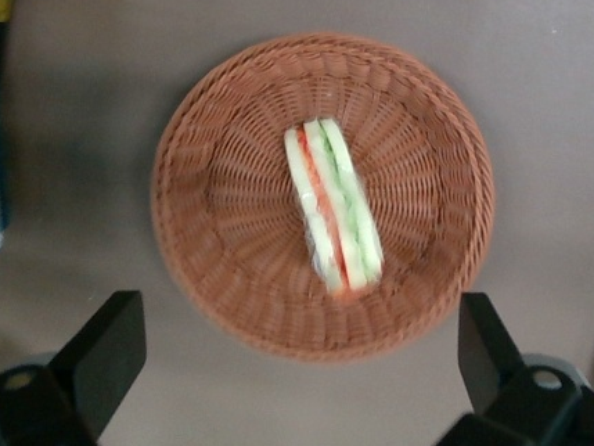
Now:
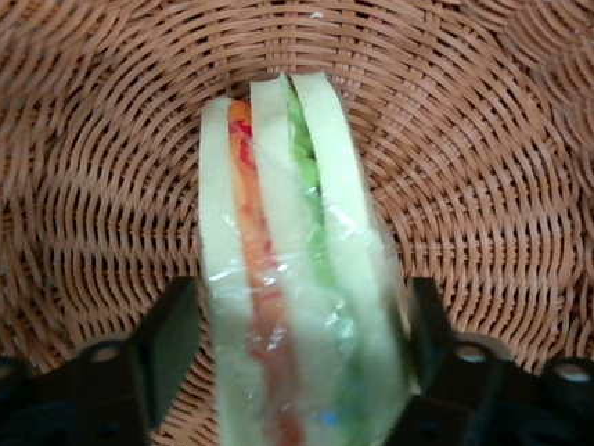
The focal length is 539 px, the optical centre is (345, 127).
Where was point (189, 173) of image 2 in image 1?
[275, 159]
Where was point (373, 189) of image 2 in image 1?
[355, 163]
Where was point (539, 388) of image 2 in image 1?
on the gripper
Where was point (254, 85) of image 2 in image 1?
[305, 124]
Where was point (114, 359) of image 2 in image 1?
on the gripper
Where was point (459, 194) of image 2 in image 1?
[388, 168]
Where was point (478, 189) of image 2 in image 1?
[396, 166]
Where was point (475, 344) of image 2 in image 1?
on the gripper
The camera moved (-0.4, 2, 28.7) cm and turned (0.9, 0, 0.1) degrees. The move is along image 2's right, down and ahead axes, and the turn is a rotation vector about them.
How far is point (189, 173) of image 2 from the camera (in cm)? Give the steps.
Same point in image 1: (275, 159)
Lens distortion: small
Without the rotation = (275, 159) rotated by (-0.9, 0, -0.1) degrees = (275, 168)
Parallax in x = 275 - 189 = 86 px
Pixels from centre = 275 - 345 = -70 px
Depth = (focal length * move right - pixels from centre * move ahead) / parallax = (539 * (-0.4) - (-70) * 28.7) / 86 = (-215.6 - (-2009)) / 86 = 1793.4 / 86 = 20.9 cm
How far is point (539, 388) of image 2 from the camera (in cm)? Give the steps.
Same point in image 1: it moves with the camera, so can't triangulate
Depth: about 10.7 cm
